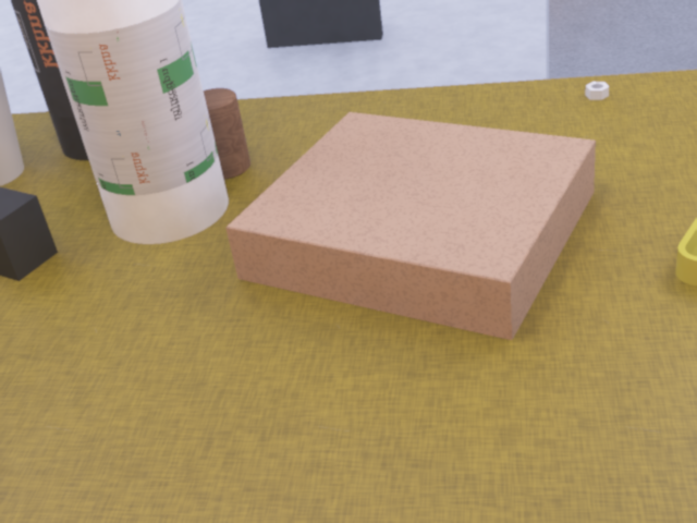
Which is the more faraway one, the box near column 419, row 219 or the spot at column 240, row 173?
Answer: the spot at column 240, row 173
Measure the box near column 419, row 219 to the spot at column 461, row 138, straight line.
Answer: 10.4 centimeters
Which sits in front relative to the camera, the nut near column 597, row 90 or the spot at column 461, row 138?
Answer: the spot at column 461, row 138
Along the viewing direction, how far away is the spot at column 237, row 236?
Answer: 55.7 centimeters
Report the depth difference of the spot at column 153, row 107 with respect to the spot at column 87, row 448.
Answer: 10.6 centimeters
